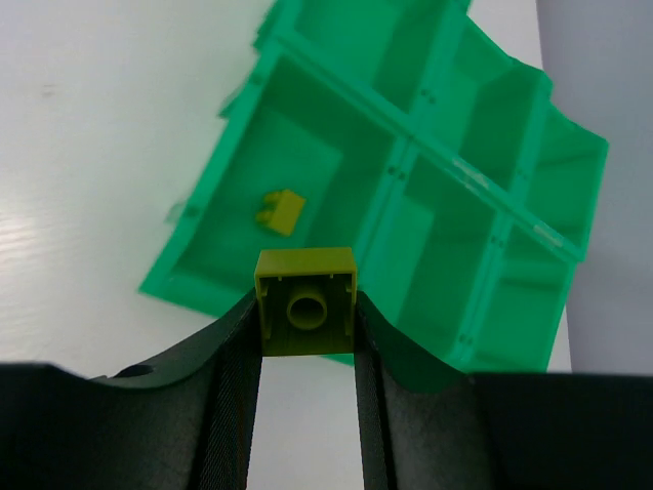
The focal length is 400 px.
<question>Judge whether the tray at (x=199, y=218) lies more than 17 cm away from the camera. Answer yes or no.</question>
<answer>Yes</answer>
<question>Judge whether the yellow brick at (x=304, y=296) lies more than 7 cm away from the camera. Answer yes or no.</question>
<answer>Yes</answer>
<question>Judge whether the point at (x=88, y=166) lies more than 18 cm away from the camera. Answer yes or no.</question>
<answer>Yes</answer>
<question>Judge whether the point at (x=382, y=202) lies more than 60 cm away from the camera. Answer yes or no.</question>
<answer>No</answer>
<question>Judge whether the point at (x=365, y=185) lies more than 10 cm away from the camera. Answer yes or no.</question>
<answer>Yes</answer>
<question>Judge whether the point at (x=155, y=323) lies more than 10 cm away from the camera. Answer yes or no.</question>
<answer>Yes</answer>
